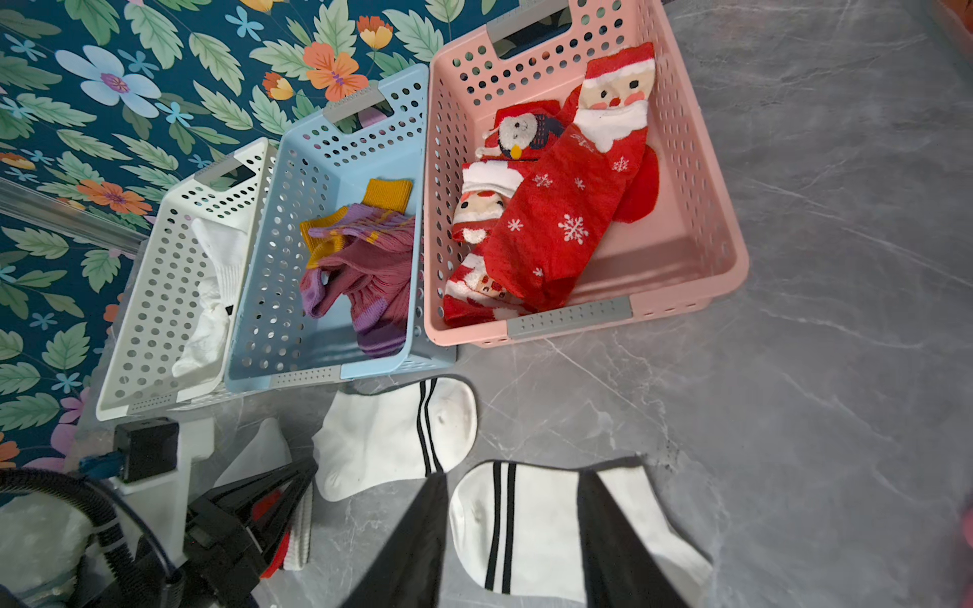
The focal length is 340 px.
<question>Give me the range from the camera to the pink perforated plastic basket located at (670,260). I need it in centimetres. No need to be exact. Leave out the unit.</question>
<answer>28</answer>
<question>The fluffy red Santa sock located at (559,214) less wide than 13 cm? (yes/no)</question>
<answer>Yes.</answer>
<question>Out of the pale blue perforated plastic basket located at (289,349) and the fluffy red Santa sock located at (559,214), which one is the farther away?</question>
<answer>pale blue perforated plastic basket</answer>
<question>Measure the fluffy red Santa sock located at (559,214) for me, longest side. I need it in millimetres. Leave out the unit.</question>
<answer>223</answer>
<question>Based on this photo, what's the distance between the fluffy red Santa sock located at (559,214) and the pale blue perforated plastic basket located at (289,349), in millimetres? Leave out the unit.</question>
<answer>317</answer>
